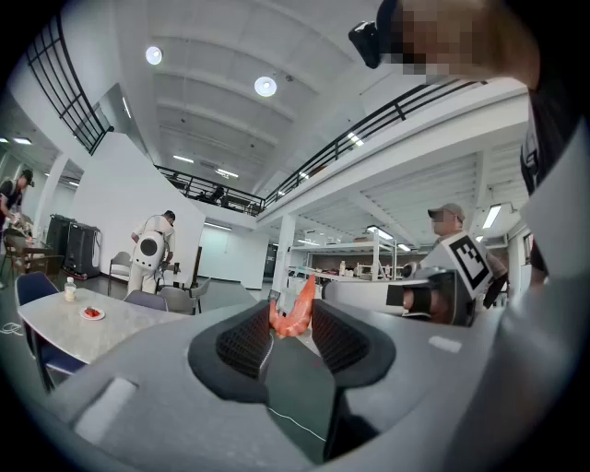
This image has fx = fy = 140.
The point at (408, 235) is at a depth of three hundred seventy-five centimetres.
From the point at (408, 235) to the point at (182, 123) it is nine hundred eighty-seven centimetres.
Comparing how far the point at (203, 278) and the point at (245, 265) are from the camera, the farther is the point at (245, 265).
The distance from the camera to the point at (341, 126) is four hundred twenty-five centimetres.
